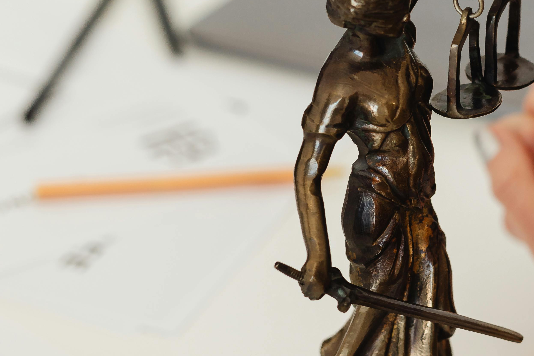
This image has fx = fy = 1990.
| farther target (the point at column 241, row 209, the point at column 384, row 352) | the point at column 241, row 209 |
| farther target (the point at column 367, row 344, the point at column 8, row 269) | the point at column 8, row 269 |
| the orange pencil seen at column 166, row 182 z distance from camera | 68.9 cm |
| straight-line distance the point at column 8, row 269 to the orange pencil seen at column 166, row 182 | 6.9 cm |
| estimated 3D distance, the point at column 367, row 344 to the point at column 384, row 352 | 0.5 cm |
